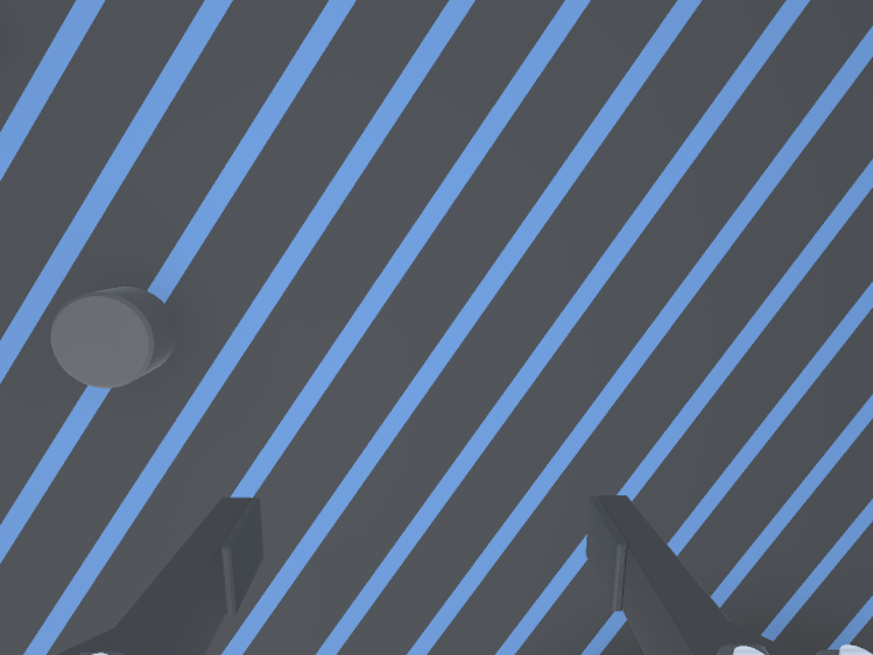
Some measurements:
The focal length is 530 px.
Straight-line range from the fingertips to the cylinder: 12 centimetres.
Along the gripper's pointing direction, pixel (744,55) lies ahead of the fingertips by 9 centimetres.
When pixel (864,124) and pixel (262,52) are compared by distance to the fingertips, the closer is pixel (262,52).
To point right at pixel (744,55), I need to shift 12 centimetres right and 13 centimetres up.
